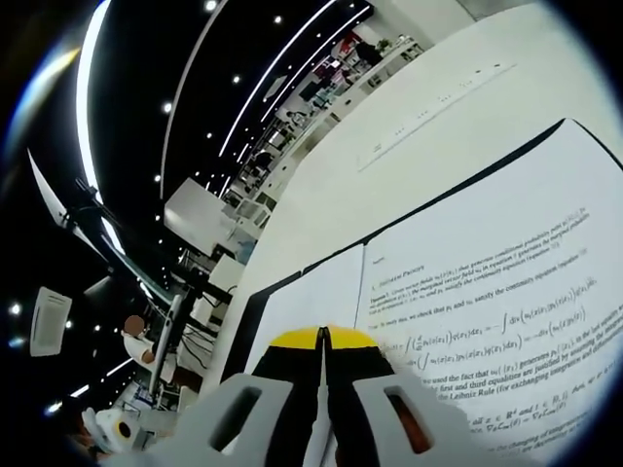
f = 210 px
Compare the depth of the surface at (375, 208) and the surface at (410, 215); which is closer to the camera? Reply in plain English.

The surface at (410, 215) is in front.

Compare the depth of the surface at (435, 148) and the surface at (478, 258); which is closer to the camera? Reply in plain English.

The surface at (478, 258) is in front.

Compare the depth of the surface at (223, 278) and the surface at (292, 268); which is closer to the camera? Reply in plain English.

The surface at (292, 268) is in front.

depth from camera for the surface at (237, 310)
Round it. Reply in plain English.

Its depth is about 16 inches.

